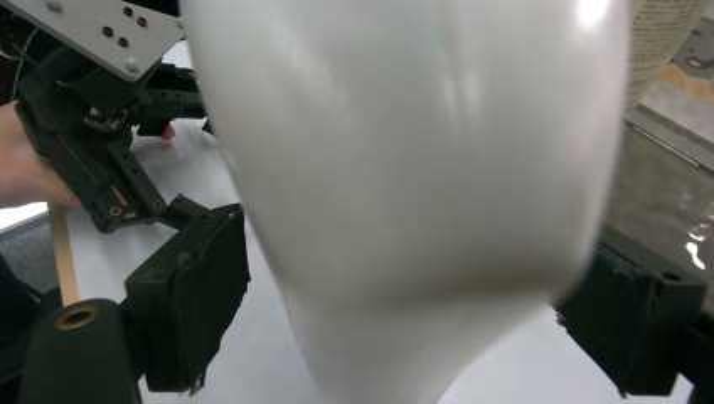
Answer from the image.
> Give me the depth of the surface at <137, 64>.
A: 177 millimetres
B: 122 millimetres
A
> is the surface at <174, 100> closer than 200 millimetres to the camera
A: No
B: Yes
A
> In three-dimensional space, how far apart are the surface at <605, 310> and the surface at <191, 105>?
A: 129 millimetres
B: 271 millimetres
C: 570 millimetres
D: 61 millimetres
B
> What depth would a depth sensor at the camera report for the surface at <191, 105>?
A: 133 millimetres
B: 1040 millimetres
C: 263 millimetres
D: 523 millimetres
C
> Report the point-to-point distance between the surface at <652, 308> and the surface at <137, 64>.
A: 107 millimetres
B: 424 millimetres
C: 844 millimetres
D: 213 millimetres
D
> What's the depth of the surface at <652, 308> in this frame?
A: 106 millimetres
B: 64 millimetres
C: 174 millimetres
B
> What's the camera depth reading for the surface at <137, 300>?
A: 36 millimetres
B: 64 millimetres
B
> Tell me the distance from the viewpoint to the surface at <271, 349>.
A: 97 millimetres
B: 46 millimetres
C: 433 millimetres
D: 205 millimetres
D
